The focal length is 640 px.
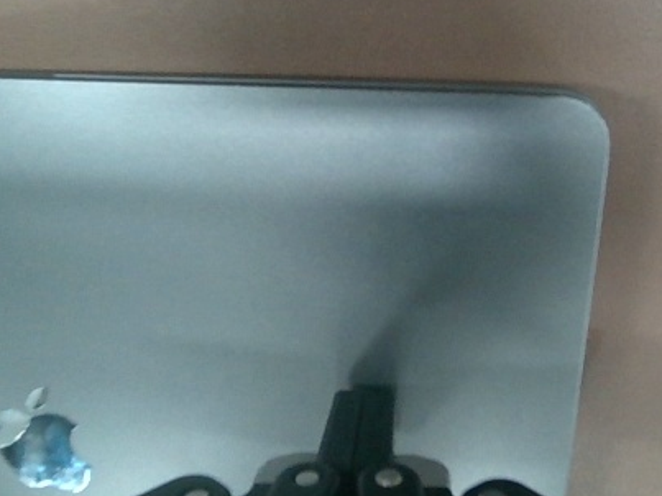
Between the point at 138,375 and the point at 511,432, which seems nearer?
the point at 511,432

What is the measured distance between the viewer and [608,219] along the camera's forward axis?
0.461 ft

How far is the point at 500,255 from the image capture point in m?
0.139

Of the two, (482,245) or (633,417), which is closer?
(482,245)

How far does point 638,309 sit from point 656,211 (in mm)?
26

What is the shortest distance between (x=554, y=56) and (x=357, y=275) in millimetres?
66

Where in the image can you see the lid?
(243, 232)

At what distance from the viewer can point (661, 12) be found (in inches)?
4.68

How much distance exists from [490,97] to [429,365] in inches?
2.66

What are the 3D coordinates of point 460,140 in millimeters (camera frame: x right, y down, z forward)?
(27, -23, 130)

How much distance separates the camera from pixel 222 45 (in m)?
0.146

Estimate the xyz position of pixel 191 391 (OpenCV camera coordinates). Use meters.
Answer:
(-0.037, 0.038, 0.179)

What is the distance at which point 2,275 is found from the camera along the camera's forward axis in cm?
17.8

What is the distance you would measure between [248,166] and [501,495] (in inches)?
3.36

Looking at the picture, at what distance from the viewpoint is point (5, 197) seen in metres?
0.167

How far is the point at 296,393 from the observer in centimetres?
17.0

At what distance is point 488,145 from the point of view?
129 millimetres

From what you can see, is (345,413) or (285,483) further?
(345,413)
